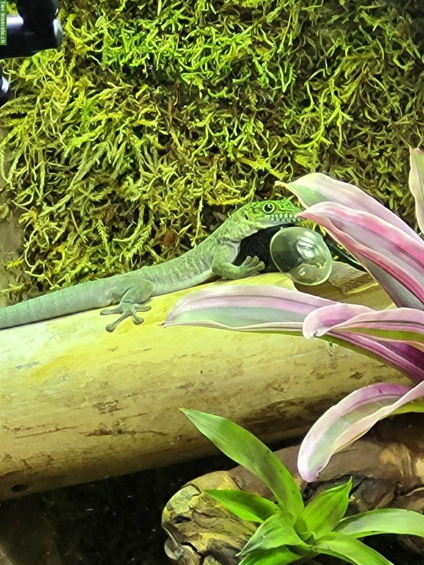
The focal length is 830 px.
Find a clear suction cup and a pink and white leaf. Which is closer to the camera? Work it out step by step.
Clear suction cup: pixel (301, 255), depth ≈ 52.7 cm
Pink and white leaf: pixel (246, 308), depth ≈ 41.6 cm
Compare the depths: 41.6 < 52.7
Closer to the camera: pink and white leaf
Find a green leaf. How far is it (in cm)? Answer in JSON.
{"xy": [250, 457], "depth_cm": 42.5}
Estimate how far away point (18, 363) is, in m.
0.495
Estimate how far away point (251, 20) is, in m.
0.607
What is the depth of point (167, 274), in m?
0.596
